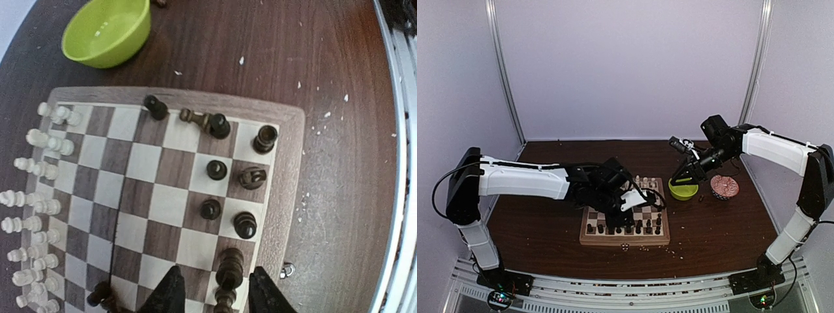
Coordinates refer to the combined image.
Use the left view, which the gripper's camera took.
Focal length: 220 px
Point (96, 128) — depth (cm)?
19.1 cm

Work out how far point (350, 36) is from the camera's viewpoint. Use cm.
20.5 cm

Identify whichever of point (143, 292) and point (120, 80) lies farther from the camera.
point (120, 80)

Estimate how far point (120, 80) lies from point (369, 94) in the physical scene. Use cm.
28.1 cm

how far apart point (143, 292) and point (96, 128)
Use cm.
15.8 cm

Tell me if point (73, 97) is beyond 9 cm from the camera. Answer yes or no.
yes

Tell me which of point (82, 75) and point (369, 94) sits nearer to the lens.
point (369, 94)

